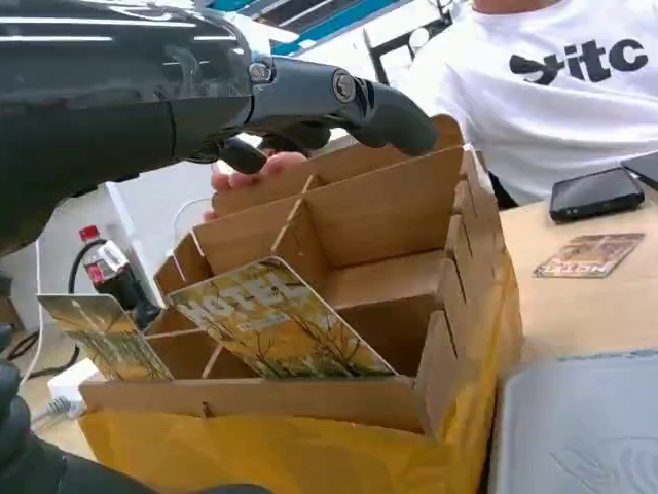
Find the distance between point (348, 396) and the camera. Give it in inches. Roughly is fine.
About 5 in.

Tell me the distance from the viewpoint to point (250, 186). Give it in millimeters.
About 314 mm.

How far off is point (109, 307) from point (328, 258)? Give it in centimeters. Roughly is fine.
About 14 cm.

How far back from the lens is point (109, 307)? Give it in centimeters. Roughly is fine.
About 17 cm.

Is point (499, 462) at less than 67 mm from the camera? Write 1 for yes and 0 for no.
0

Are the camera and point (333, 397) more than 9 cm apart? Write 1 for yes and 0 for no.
1

